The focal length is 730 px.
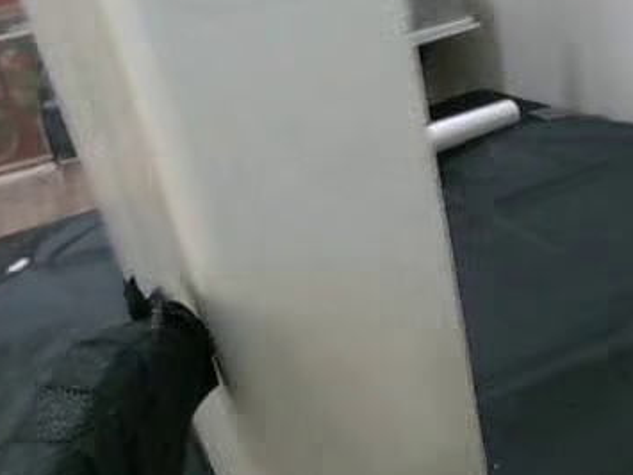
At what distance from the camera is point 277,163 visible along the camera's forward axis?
0.086 metres

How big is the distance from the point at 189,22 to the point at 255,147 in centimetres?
1.5

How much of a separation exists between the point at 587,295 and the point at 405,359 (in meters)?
0.345

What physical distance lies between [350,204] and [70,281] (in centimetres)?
57.4

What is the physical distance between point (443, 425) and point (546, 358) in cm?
28.5

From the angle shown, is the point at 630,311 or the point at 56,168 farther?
the point at 56,168

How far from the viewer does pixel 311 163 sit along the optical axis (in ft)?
0.284

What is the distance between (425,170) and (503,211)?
0.479 metres

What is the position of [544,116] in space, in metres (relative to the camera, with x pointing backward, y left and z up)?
(-0.745, -0.240, 0.126)

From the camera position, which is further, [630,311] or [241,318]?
[630,311]

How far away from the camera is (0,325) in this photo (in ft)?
1.866

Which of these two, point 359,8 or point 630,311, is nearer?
point 359,8

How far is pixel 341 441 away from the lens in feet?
0.328

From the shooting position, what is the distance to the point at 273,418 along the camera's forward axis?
0.319 feet

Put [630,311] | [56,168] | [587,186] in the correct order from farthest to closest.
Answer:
[56,168] > [587,186] > [630,311]

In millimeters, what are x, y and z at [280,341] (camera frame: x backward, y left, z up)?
(-94, 4, -13)

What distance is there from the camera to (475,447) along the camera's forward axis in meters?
0.103

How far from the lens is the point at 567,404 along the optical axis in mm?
327

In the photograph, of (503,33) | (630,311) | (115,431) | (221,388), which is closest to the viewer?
(115,431)

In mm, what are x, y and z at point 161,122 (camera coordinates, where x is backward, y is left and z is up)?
(-83, 17, 13)

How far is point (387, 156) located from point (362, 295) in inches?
0.73

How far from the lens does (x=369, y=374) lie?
0.318 ft

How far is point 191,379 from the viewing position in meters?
0.099
